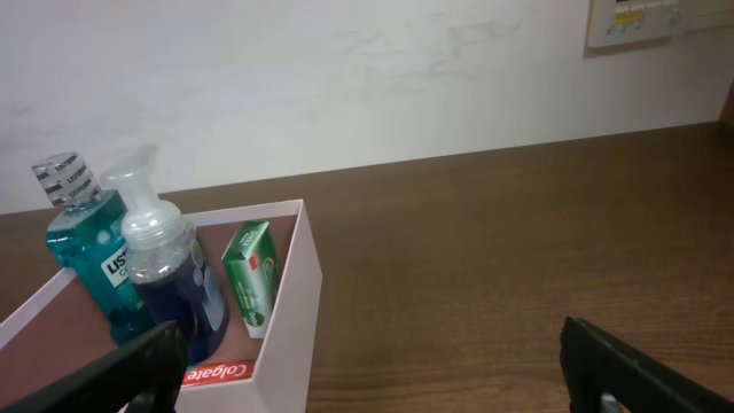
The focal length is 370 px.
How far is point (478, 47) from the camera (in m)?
0.539
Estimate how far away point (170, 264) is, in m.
0.273
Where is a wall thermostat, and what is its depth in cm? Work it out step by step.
Location: (627, 21)
Opposite edges: (590, 23), (687, 23)
Size in the image = 687 − 590 = 97 px
Actual size ≈ 13.4 cm
Depth = focal length × actual size / size in the image = 370 × 13.4 / 97 = 51.1 cm
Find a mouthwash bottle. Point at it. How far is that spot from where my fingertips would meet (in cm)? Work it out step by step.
Where the fingertips would meet: at (362, 342), depth ≈ 9.5 cm
Mouthwash bottle: at (85, 241), depth ≈ 27.6 cm
Ahead = object depth − fingertip depth = 27.6 − 9.5 = 18.1 cm
Right of the fingertips ≈ -20.8 cm
Down from the fingertips ≈ -0.8 cm
Total distance = √(ahead² + right² + down²) = √(18.1² + (-20.8)² + (-0.8)²) = 27.6 cm
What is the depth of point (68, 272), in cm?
29.9
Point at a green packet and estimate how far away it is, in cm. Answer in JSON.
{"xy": [250, 257], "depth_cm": 28.8}
